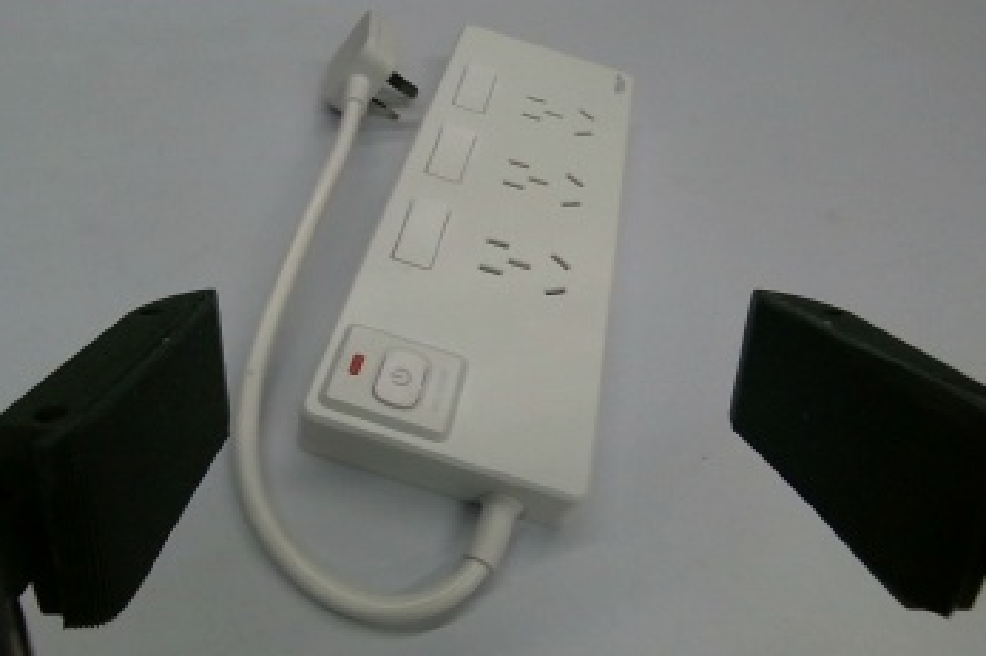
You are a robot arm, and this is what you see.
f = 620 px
A graduated filter darkens the photo progressively toward its top edge. Which of the plug or the white plastic power strip gets darkened more?

the plug

In top-left-origin pixel coordinates, is the y of the white plastic power strip minus the y of the plug negative or positive?

positive

